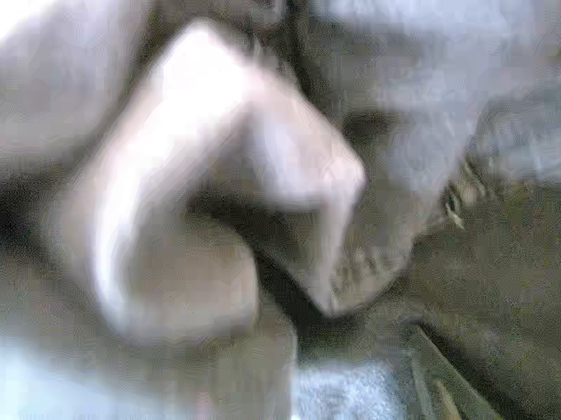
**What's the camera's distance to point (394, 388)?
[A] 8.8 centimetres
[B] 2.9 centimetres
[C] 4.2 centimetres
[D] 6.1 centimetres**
A

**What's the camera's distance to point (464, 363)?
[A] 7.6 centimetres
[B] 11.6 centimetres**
A

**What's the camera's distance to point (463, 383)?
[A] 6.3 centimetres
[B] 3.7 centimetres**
A

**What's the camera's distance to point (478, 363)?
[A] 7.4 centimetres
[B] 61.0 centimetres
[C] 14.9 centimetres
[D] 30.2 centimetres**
A

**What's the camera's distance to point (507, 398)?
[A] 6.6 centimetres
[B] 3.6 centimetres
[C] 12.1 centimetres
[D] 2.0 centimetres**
A

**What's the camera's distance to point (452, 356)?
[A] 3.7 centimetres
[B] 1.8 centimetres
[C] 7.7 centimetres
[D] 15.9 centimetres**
C

